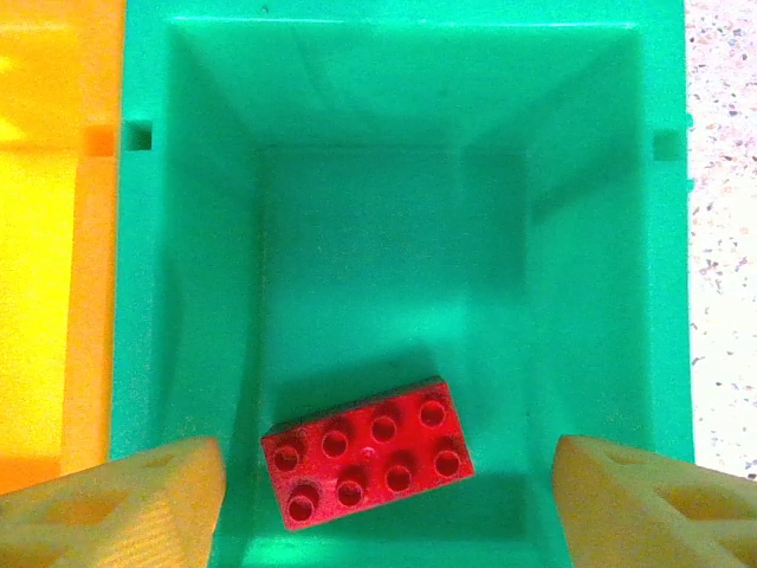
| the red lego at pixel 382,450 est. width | 3 centimeters |
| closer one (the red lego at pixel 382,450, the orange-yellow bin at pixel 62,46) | The orange-yellow bin |
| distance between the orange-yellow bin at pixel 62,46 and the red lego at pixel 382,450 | 14 centimeters |
